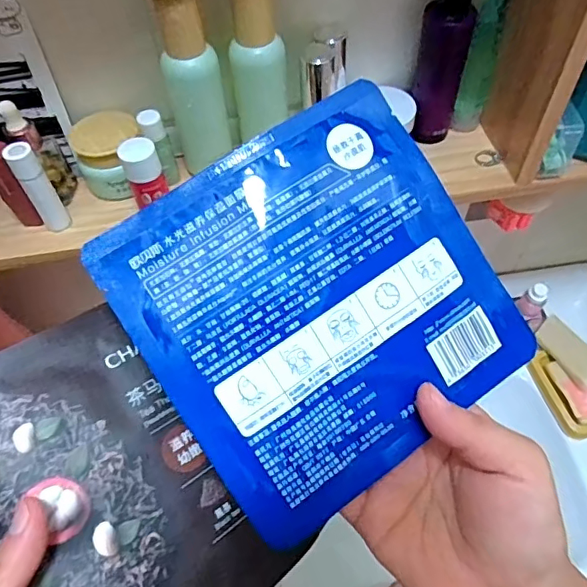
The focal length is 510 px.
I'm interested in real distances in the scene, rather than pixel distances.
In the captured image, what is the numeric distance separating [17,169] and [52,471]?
0.27 metres

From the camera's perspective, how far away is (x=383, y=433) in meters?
0.23

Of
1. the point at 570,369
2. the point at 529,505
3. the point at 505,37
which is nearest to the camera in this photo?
the point at 529,505

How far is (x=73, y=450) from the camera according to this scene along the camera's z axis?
0.23 meters

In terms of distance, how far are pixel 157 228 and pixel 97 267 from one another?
30mm

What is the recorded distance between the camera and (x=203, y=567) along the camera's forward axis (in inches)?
9.37

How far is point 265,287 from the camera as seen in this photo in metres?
0.22

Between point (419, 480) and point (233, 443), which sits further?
point (419, 480)

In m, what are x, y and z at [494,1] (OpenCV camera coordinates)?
(0.163, -0.238, 0.413)

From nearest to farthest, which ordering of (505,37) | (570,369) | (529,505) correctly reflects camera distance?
(529,505) → (505,37) → (570,369)

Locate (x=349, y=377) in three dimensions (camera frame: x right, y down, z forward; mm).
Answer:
(25, 37, 227)

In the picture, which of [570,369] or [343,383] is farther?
[570,369]

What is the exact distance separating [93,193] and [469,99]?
0.36 metres

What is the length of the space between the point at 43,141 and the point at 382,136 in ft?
1.13

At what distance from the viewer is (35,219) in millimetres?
449

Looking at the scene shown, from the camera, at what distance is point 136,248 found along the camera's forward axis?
0.22m

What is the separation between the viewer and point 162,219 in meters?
0.22

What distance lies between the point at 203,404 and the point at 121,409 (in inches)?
2.17

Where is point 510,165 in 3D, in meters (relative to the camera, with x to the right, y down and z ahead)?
(0.202, -0.119, 0.473)

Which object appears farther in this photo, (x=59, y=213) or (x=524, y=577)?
(x=59, y=213)

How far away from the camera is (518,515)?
212 mm

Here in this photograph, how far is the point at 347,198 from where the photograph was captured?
22.9cm

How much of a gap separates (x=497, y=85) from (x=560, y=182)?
107 mm
